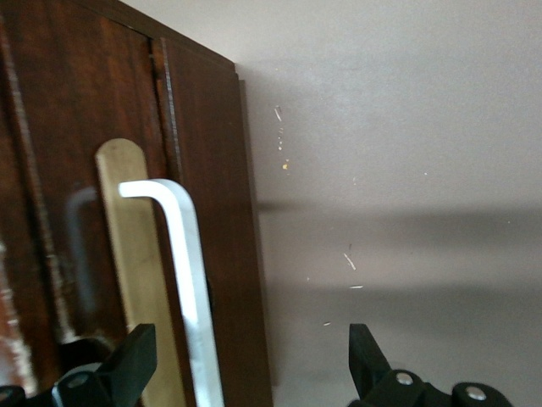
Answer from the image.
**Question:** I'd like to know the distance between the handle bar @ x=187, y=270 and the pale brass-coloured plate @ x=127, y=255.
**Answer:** About 3.0 centimetres.

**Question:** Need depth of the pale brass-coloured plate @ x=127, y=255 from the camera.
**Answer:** Looks like 15.6 centimetres.

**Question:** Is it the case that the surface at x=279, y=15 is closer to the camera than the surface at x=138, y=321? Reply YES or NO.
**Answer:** NO.

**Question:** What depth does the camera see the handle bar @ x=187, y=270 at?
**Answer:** About 15.3 centimetres from the camera.

